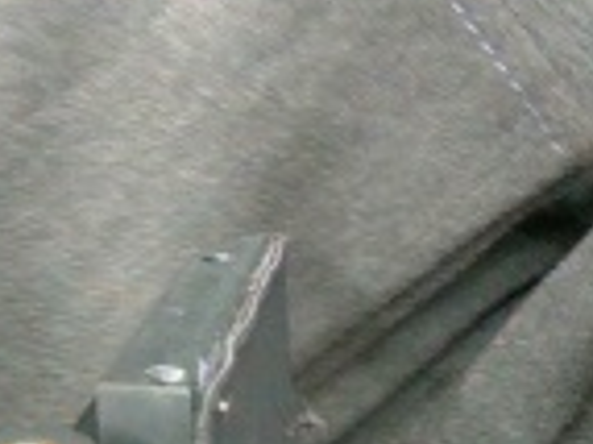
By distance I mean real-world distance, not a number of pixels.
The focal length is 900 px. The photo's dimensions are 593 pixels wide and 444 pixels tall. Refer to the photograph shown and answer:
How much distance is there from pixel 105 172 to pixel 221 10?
0.030m

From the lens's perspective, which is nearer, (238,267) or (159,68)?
(238,267)

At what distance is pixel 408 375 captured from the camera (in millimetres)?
102

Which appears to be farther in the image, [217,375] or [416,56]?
[416,56]

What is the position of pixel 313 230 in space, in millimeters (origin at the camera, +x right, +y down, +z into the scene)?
(2, 1, 108)

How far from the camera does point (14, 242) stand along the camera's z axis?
0.104 meters

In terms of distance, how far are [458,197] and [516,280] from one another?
0.043ft

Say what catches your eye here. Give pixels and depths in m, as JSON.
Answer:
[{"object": "fabric", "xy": [64, 6], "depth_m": 0.130}]

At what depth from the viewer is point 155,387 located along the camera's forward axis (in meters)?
0.071

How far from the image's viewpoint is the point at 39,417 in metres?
0.102

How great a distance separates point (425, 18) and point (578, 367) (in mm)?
47

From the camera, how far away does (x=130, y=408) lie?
0.071 metres

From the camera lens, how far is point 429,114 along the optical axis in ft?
0.369

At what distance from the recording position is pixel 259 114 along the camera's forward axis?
11.8cm

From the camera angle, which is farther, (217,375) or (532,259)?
(532,259)

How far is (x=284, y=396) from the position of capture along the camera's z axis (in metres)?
0.094

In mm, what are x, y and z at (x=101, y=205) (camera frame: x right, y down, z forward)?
(-21, -2, 102)
